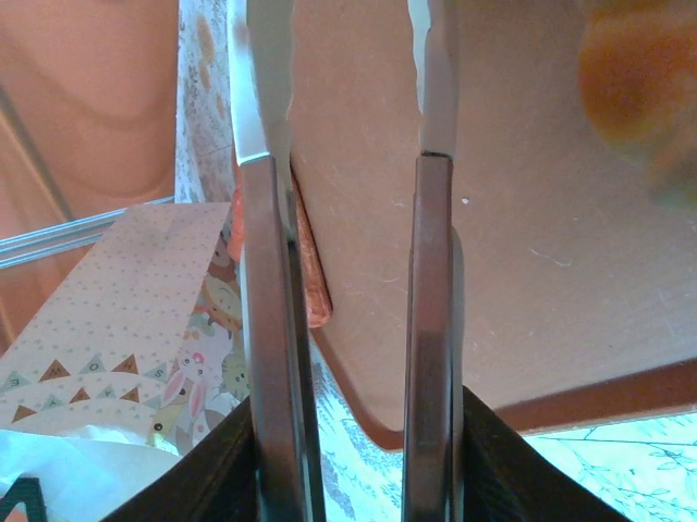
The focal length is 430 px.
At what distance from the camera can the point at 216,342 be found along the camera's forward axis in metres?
0.330

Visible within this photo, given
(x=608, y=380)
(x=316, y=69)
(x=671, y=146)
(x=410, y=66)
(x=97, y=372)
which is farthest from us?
(x=97, y=372)

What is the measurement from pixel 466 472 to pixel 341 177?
188mm

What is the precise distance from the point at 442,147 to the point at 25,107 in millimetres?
592

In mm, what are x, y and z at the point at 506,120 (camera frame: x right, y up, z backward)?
(52, 48, -139)

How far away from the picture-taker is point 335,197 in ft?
0.829

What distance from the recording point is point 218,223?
0.406 m

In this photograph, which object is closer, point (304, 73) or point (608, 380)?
point (608, 380)

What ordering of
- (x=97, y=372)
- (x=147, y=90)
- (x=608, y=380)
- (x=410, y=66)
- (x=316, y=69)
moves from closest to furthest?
1. (x=608, y=380)
2. (x=410, y=66)
3. (x=316, y=69)
4. (x=97, y=372)
5. (x=147, y=90)

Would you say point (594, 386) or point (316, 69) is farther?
point (316, 69)

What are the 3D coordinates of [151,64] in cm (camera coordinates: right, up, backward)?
(-24.0, 24.3, -51.0)

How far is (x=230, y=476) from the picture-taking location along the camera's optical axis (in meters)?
0.062

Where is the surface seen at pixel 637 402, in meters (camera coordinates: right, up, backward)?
(0.087, -0.042, -0.127)

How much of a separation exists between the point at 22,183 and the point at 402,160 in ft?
2.154

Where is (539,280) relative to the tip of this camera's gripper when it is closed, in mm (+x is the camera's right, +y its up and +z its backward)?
(65, 27, -54)

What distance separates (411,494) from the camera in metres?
0.069

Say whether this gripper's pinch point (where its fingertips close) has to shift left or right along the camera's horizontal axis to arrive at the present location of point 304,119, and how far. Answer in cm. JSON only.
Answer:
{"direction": "left", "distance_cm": 2.9}

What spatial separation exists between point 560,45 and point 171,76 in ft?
1.791

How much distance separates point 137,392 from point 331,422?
21.2 centimetres

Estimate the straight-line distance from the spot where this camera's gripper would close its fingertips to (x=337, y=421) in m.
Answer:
0.344

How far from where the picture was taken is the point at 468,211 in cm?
16.7

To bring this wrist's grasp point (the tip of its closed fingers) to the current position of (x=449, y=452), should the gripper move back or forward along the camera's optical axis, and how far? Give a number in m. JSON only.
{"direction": "back", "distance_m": 0.027}

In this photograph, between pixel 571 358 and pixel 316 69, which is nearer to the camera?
pixel 571 358

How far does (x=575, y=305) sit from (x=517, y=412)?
6.4 cm

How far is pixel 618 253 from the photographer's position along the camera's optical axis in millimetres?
124

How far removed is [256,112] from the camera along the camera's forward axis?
7.7 cm

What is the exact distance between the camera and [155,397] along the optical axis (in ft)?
0.899
